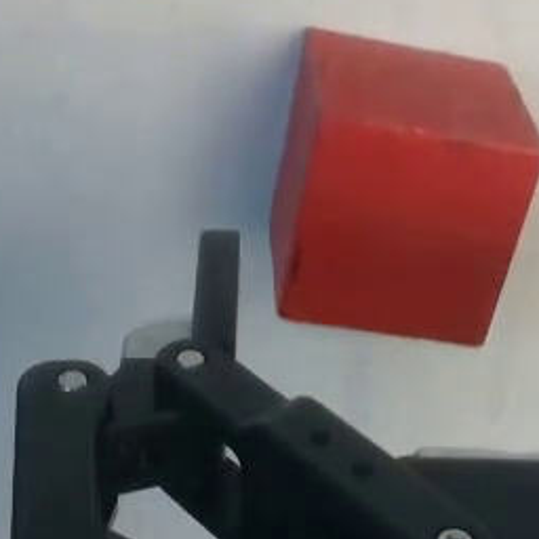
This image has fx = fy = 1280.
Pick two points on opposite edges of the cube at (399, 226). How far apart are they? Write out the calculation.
Actual size ≈ 6.7 cm
Edges: (380, 331), (432, 51)
Size in the image = √((432 − 380)² + (331 − 51)²) = 285 px
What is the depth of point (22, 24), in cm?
29.6
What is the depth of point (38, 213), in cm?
32.3
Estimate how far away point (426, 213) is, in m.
0.27
